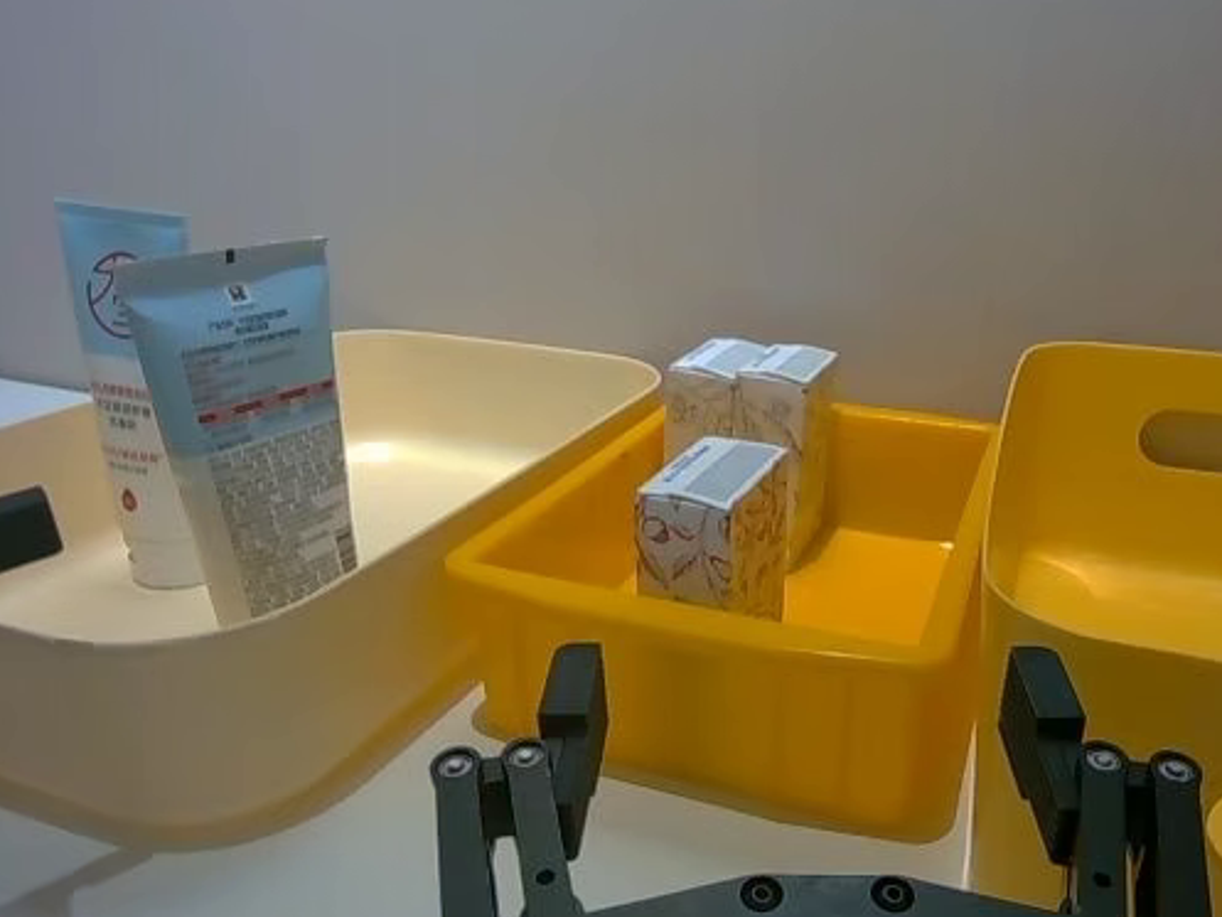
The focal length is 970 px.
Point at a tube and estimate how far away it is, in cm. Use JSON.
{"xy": [232, 328], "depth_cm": 32.3}
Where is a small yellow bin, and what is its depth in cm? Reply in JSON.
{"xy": [827, 716], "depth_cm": 30.9}
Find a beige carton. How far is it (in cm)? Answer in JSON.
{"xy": [711, 512], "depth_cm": 31.5}
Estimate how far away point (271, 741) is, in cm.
30.7
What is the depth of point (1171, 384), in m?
0.466
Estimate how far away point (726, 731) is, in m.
0.327
